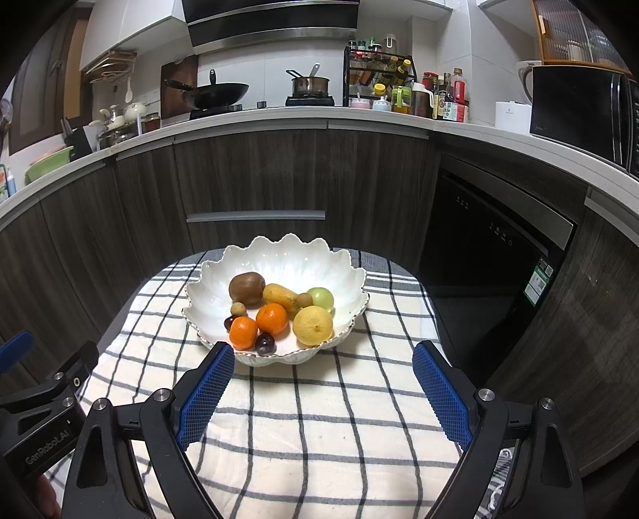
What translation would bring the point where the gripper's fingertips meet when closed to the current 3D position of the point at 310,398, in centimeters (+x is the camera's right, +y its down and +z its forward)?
(-1.7, 11.7, 15.1)

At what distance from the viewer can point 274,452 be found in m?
0.215

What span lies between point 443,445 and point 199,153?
103.3cm

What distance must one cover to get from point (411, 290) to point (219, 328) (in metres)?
0.347

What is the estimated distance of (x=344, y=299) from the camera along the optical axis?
0.394 m

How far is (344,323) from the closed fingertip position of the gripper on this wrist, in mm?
230

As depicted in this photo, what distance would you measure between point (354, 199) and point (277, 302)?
24.53 inches

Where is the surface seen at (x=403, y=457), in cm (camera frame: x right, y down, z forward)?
(8.9, 20.3, 20.8)

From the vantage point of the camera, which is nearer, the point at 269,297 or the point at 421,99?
the point at 269,297

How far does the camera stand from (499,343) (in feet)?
1.456

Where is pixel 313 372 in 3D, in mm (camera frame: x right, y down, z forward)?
(-12, 131, 313)

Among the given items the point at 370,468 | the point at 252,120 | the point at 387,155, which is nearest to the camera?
the point at 370,468

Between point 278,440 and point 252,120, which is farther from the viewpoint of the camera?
point 252,120

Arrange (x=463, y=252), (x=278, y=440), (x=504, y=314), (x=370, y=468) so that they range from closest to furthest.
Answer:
1. (x=370, y=468)
2. (x=278, y=440)
3. (x=504, y=314)
4. (x=463, y=252)

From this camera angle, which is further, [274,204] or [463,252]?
[274,204]

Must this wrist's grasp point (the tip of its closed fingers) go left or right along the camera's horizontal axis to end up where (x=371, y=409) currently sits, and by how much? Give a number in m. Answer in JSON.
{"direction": "right", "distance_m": 0.057}

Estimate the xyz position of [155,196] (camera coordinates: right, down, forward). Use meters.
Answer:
(-0.711, -0.334, 0.829)

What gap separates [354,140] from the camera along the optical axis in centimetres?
73.6

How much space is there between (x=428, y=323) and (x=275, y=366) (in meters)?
0.253

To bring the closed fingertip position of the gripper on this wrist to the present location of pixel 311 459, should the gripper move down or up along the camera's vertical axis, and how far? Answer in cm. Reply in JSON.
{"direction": "down", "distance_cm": 16.3}

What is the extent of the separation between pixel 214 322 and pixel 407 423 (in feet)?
1.014

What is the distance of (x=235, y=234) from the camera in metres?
0.948

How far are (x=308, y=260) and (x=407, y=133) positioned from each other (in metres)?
0.612

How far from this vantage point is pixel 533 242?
33.7cm

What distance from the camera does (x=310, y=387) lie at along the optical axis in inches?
11.49

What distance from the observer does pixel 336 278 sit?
426mm

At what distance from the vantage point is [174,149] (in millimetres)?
725
